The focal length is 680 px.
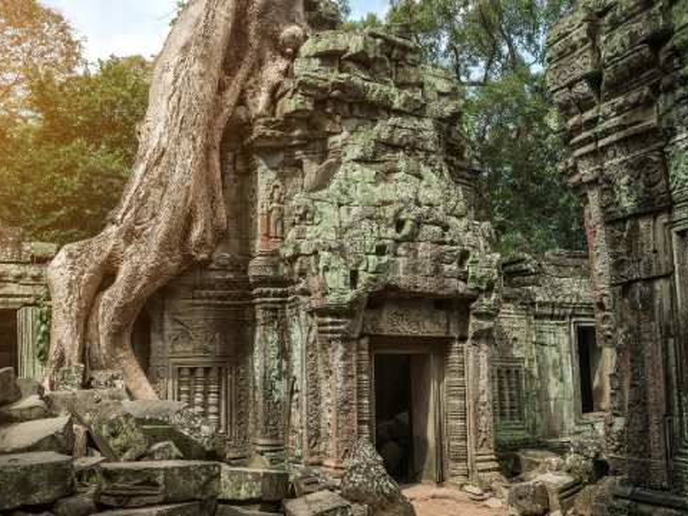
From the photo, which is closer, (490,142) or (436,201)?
(436,201)

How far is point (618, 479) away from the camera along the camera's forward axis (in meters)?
3.46

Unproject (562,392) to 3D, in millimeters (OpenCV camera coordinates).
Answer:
(4056, 2493, 12823)

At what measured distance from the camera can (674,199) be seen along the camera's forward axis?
323 cm

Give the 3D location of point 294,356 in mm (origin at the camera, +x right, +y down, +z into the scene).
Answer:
(-652, 1289, 8853)

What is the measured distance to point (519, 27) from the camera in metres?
19.4

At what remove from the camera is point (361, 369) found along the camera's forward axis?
27.7ft

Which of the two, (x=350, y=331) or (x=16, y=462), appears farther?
(x=350, y=331)

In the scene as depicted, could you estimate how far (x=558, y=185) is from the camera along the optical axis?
60.4 feet

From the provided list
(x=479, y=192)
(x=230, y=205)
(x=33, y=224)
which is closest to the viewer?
(x=230, y=205)

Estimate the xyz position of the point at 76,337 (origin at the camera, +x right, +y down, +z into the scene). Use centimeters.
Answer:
(-339, 101, 840)

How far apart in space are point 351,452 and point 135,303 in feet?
11.0

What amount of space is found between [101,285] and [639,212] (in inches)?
287

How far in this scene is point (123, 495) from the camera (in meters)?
4.34

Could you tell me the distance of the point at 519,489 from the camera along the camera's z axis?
7921 millimetres

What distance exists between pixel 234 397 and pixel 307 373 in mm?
1439

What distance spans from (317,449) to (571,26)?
19.7ft

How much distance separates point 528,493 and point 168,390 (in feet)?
15.3

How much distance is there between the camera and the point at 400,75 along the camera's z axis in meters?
10.4

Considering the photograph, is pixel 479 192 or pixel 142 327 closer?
pixel 142 327

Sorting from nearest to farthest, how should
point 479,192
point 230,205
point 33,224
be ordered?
point 230,205 < point 33,224 < point 479,192

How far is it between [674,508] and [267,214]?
719 centimetres

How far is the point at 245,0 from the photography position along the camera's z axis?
35.3ft
